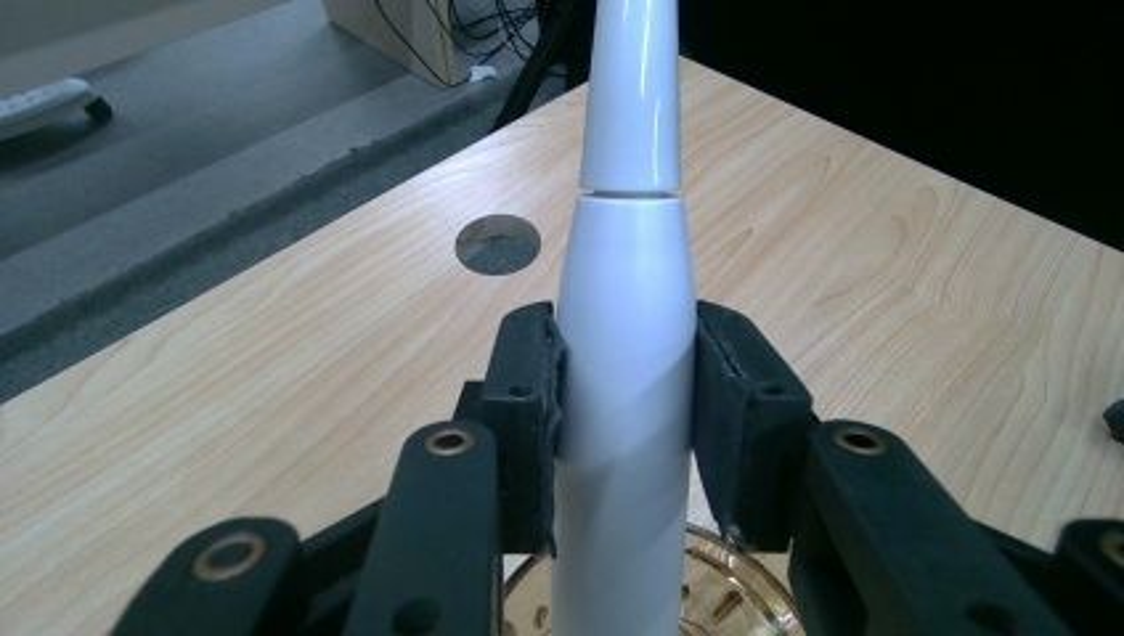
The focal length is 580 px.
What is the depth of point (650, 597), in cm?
9.4
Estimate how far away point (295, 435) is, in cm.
25.5
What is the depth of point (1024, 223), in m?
0.341
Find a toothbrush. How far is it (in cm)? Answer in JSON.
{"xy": [626, 298], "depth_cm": 8.6}
